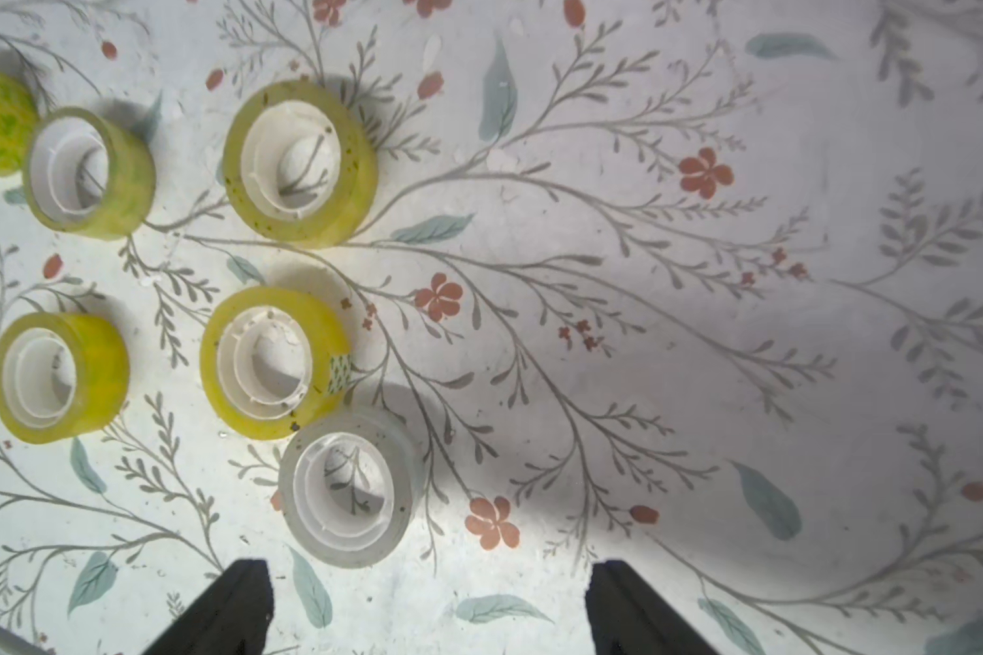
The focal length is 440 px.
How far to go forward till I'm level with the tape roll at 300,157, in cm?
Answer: 10.8 cm
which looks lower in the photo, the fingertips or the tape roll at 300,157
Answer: the fingertips
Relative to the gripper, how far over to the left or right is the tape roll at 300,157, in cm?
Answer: left 4.8 cm
